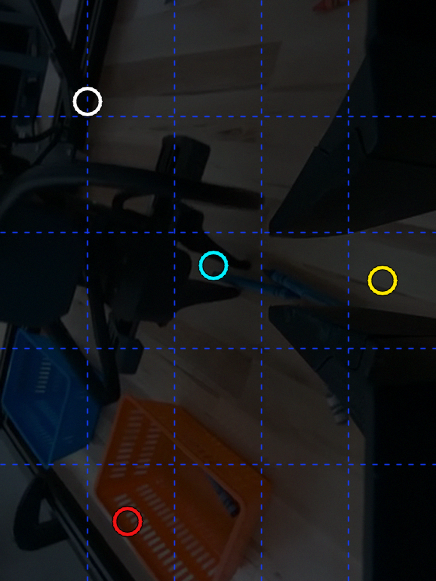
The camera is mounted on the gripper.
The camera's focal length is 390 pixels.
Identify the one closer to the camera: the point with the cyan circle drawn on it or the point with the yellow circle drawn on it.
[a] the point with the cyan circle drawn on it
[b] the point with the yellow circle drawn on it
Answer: b
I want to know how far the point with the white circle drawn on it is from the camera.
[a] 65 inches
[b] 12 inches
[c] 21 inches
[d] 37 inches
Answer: c
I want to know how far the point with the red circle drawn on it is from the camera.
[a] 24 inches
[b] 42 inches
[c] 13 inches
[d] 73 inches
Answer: c
